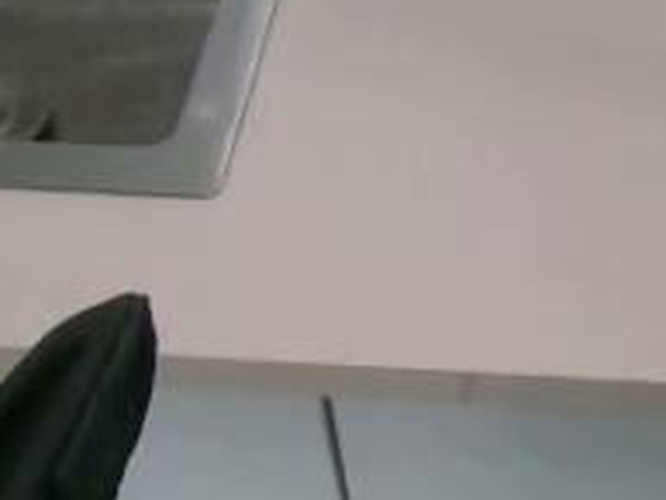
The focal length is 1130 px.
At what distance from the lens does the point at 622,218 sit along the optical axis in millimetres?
357

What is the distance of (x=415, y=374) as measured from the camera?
0.327 metres

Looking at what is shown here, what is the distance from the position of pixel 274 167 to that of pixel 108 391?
0.920 ft

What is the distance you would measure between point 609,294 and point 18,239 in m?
0.189

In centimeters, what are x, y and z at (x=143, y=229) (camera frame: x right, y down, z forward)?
(-5.9, -0.5, 37.9)

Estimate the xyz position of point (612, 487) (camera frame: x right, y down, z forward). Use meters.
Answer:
(0.099, 0.084, 0.382)

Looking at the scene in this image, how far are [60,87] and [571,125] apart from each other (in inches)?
16.82

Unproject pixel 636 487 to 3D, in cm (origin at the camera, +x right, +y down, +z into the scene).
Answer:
(10.7, 8.4, 38.0)

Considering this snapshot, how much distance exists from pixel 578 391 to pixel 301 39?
0.190m

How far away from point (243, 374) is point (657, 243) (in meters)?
0.135

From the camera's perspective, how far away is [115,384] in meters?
0.117

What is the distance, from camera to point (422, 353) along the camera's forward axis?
12.90 inches

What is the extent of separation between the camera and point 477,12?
1.463 ft

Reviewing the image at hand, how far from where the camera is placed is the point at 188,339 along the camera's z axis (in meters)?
0.343

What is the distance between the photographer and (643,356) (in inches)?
12.51

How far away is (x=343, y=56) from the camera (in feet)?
1.417

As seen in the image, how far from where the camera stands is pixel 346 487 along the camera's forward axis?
0.409 metres
